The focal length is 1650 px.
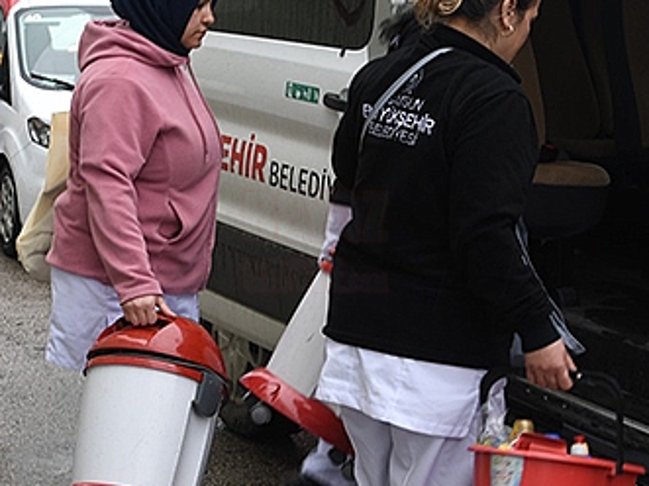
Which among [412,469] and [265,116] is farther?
[265,116]

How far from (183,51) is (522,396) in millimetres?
1347

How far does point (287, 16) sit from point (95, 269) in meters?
1.40

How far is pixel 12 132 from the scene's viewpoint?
420 inches

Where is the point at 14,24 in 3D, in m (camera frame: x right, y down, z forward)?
(-2.11, -1.49, 11.23)

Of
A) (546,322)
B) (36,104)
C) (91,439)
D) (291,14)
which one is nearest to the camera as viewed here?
(546,322)

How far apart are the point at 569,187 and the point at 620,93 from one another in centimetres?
77

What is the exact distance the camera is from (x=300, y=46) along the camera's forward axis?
5468 millimetres

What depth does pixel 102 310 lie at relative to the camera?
4704mm

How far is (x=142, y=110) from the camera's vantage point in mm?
4423

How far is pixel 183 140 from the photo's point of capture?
178 inches

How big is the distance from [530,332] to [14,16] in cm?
835

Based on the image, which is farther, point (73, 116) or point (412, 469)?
point (73, 116)

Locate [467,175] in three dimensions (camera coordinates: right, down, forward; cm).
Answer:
(30, -14, 347)

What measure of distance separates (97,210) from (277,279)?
132 cm

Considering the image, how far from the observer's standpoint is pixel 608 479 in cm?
350

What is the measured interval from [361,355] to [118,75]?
45.8 inches

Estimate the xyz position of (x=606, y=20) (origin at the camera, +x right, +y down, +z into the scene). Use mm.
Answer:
(1031, -813, 6033)

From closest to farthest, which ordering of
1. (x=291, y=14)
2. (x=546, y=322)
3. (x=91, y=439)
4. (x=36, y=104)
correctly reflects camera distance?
1. (x=546, y=322)
2. (x=91, y=439)
3. (x=291, y=14)
4. (x=36, y=104)

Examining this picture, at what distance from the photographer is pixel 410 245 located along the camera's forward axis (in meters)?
3.66

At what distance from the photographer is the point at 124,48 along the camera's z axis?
453 centimetres

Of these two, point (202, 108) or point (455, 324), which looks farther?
point (202, 108)

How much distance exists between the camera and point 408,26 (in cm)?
430
